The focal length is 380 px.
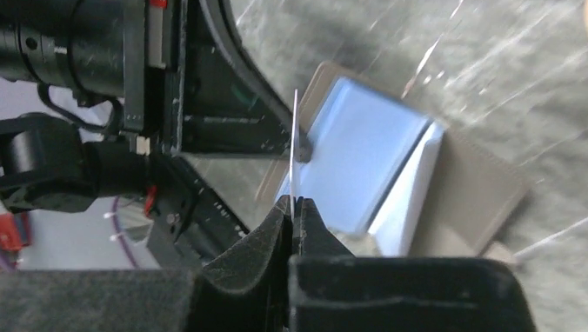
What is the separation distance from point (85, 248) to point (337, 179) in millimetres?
487

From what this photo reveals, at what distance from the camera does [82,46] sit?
0.649ft

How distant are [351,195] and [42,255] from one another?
679mm

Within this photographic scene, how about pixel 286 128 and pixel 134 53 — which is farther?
pixel 286 128

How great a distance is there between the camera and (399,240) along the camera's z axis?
24.5 cm

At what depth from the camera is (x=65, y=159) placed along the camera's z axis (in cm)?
35.0

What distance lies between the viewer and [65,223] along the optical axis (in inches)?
24.52

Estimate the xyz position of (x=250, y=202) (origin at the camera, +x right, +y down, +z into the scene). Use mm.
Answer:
(-39, 33, 354)

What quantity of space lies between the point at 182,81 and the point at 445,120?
0.528 ft

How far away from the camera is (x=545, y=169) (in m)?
0.202

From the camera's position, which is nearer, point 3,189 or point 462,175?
point 462,175

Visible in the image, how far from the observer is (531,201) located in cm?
20.8

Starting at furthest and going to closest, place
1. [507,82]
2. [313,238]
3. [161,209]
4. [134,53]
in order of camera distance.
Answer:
[161,209] → [507,82] → [134,53] → [313,238]

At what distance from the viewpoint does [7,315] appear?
0.108 ft

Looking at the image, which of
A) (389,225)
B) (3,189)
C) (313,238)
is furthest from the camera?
(3,189)

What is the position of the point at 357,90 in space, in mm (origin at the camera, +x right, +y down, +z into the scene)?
(37, -44, 218)

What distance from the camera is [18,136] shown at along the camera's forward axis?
0.338 meters

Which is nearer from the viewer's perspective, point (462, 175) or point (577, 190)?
point (577, 190)

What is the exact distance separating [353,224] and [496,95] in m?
0.123

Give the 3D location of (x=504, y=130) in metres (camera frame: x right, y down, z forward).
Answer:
(0.124, -0.021, 0.215)

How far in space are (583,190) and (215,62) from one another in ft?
0.687

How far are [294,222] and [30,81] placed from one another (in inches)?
7.48

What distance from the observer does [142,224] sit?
475 mm
